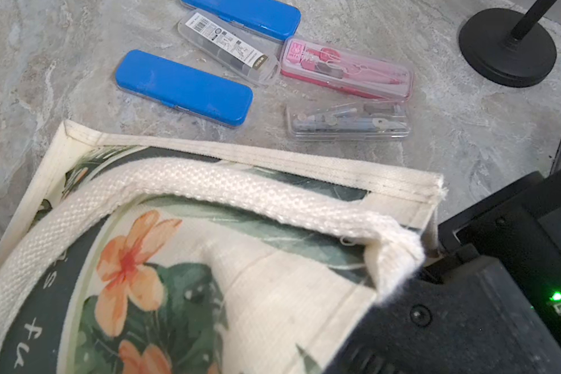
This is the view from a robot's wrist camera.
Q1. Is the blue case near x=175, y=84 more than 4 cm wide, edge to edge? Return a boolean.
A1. True

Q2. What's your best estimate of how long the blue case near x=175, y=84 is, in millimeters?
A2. 158 mm.

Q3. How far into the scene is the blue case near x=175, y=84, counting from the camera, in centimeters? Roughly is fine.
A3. 44 cm.

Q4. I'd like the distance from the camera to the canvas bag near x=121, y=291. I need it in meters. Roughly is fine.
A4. 0.14 m.

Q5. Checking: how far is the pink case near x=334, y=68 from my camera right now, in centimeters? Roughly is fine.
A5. 45 cm.

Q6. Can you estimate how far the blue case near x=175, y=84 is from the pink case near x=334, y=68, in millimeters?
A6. 189 mm.

